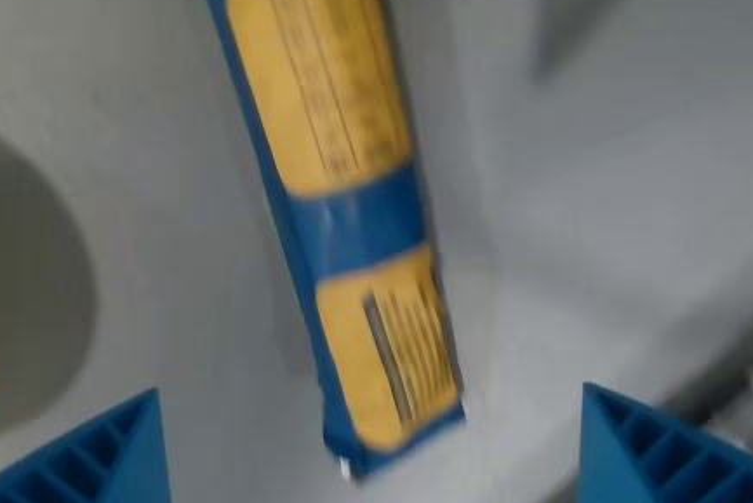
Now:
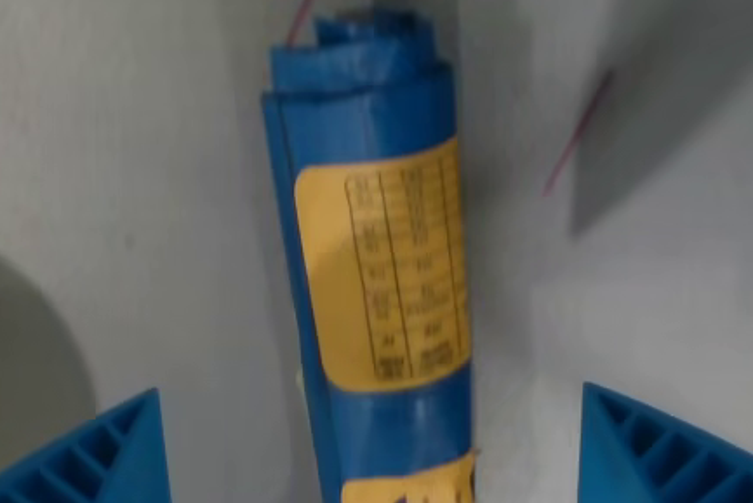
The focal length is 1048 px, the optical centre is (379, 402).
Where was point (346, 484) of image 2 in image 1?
[318, 288]
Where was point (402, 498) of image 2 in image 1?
[369, 292]
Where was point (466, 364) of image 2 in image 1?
[410, 162]
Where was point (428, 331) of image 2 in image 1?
[365, 124]
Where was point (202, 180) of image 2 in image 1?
[152, 30]
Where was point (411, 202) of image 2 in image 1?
[330, 0]
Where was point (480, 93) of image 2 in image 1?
out of view
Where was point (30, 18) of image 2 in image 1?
out of view
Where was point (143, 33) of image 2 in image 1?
out of view
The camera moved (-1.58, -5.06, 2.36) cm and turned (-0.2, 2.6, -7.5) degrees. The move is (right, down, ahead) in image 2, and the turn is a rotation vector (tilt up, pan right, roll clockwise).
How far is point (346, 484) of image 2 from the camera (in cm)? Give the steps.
In image 1: (318, 288)
Lens distortion: small
With the camera's turn undone = (318, 288) rotated by (0.2, -2.6, 7.5) degrees = (286, 274)
Disparity in y = 274 - 484 = -210 px
Pixels from centre = 274 - 402 = -128 px
Depth = (focal length · move down - pixels from centre · move ahead) / disparity = (1048 · (-5.06) - (-128) · 2.36) / (-210) = (-5302.88 - (-302.08)) / (-210) = -5000.8 / (-210) = 23.8 cm
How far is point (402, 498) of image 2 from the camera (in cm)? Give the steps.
In image 1: (369, 292)
Lens distortion: small
With the camera's turn undone = (369, 292) rotated by (0.2, -2.6, 7.5) degrees = (336, 285)
Disparity in y = 285 - 498 = -213 px
Pixels from centre = 285 - 402 = -117 px
Depth = (focal length · move down - pixels from centre · move ahead) / disparity = (1048 · (-5.06) - (-117) · 2.36) / (-213) = (-5302.88 - (-276.12)) / (-213) = -5026.76 / (-213) = 23.6 cm
